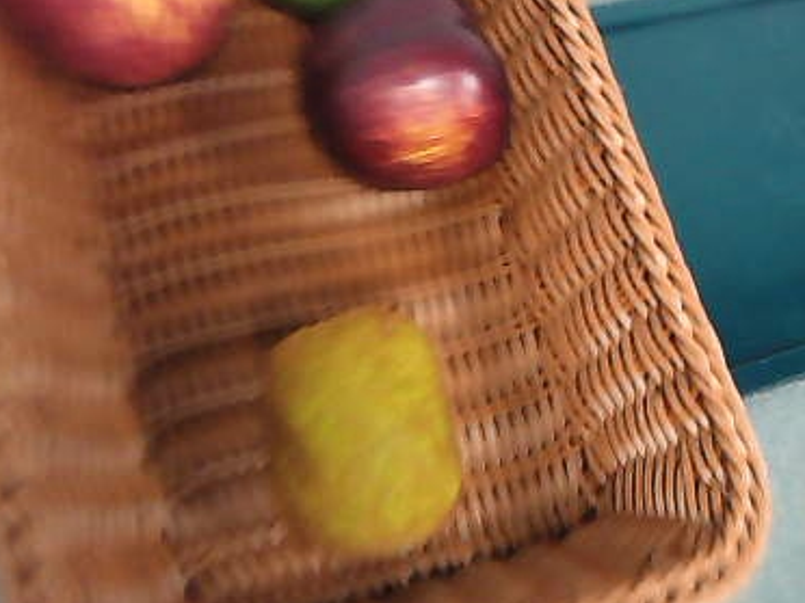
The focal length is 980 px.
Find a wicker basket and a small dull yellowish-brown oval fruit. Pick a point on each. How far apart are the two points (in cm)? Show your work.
Wicker basket: pixel (124, 243), depth ≈ 31.2 cm
Small dull yellowish-brown oval fruit: pixel (368, 465), depth ≈ 26.3 cm
Gap in the image plane ≈ 10.9 cm
Depth gap = 31.2 − 26.3 = 4.9 cm
Total distance = √(gap in the image plane² + depth gap²) = √(10.9² + 4.9²) = 12.0 cm
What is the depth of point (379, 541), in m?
0.268
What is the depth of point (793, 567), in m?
0.344
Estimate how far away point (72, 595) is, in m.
0.238
